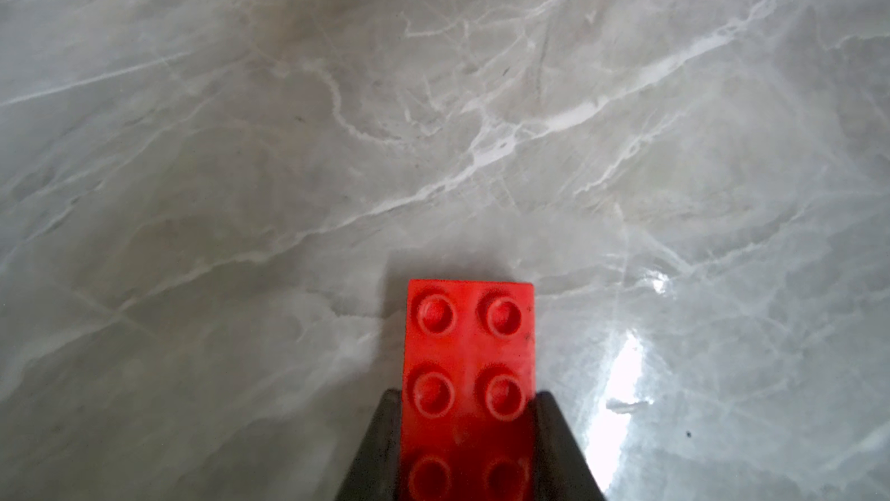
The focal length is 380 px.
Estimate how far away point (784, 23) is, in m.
0.141
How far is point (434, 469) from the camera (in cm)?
8.2
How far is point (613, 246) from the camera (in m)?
0.120
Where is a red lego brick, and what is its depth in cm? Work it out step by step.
Pixel: (469, 332)
Endpoints: (402, 411), (530, 412)
Apparent size = √((530 - 402)² + (412 - 411)²) = 128 px
Real size ≈ 2.9 cm
Distance = focal length × real size / apparent size = 380 × 2.9 / 128 = 8.6 cm
